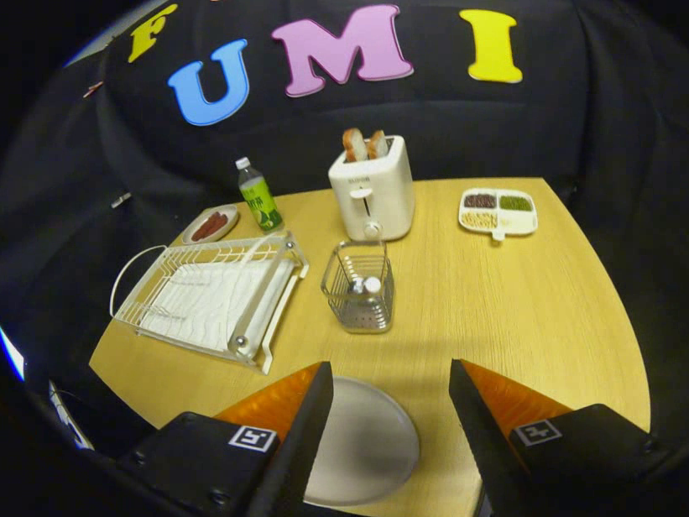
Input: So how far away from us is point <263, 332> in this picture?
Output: About 0.380m.
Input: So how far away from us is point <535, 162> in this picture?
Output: About 0.620m.
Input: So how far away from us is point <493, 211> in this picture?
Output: About 0.457m.
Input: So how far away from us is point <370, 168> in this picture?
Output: About 0.411m.
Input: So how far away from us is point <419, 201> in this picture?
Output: About 0.575m.
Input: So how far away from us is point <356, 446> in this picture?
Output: About 0.226m.
